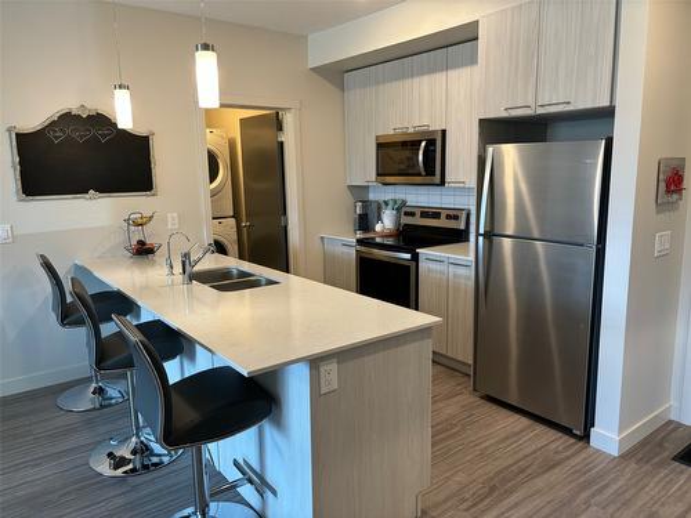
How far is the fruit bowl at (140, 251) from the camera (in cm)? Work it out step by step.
Edge pixels: (124, 247), (162, 246)
Actual size ~ 28.2 cm
Size in pixels = sqrt((162 - 124)**2 + (247 - 246)**2) = 38 px
Focal length ~ 510 px
Depth = focal length * actual size / size in pixels = 510 * 28.2 / 38 = 378.5 cm
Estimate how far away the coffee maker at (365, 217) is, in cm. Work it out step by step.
Edge pixels: (361, 199), (361, 234)
Actual size ~ 35.1 cm
Size in pixels = 234 - 199 = 35 px
Depth = focal length * actual size / size in pixels = 510 * 35.1 / 35 = 511.5 cm
